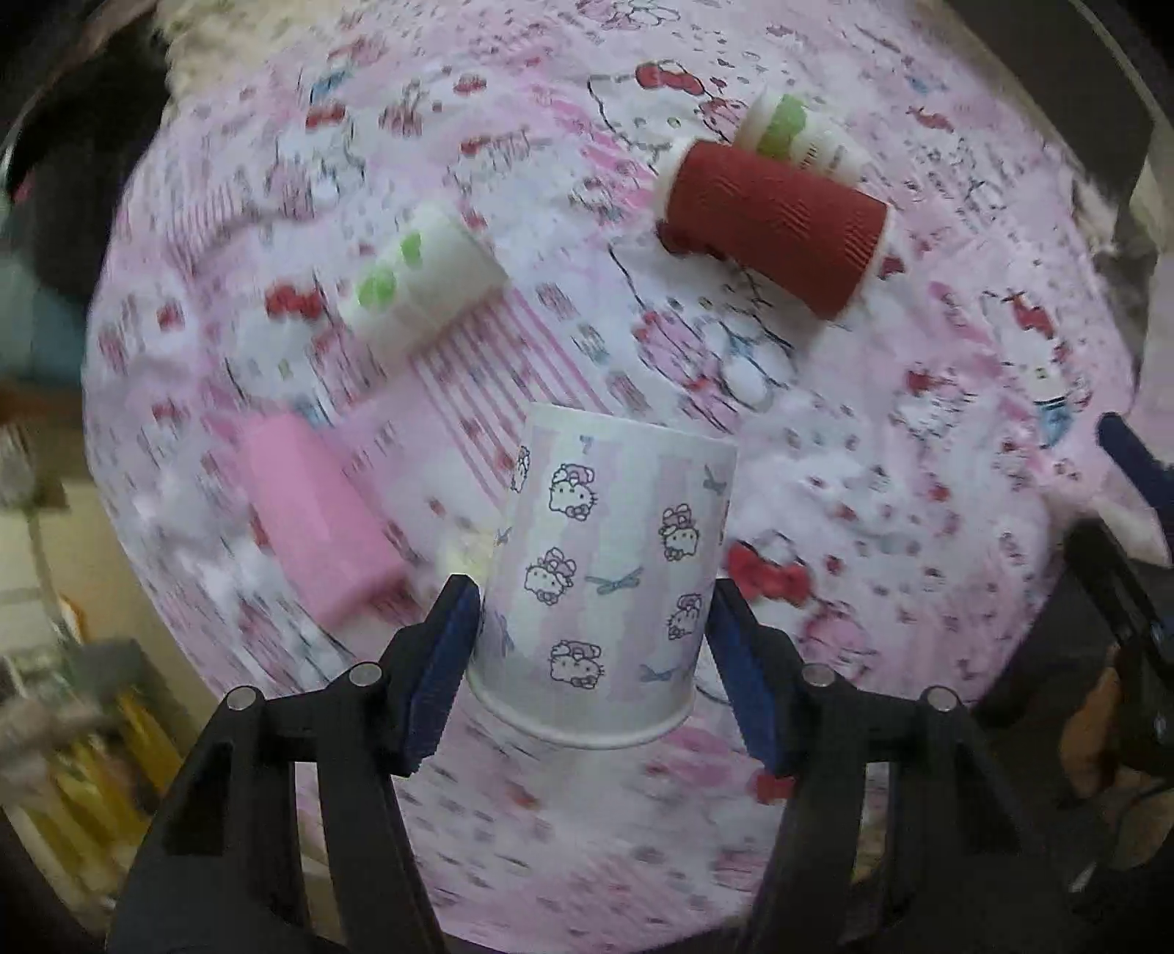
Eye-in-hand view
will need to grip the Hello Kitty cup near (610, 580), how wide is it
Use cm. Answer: 5.1 centimeters
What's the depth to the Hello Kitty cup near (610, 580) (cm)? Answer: 8.8 centimeters
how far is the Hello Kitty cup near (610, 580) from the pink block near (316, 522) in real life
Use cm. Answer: 18.2 centimeters
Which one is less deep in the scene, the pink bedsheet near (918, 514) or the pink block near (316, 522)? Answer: The pink block
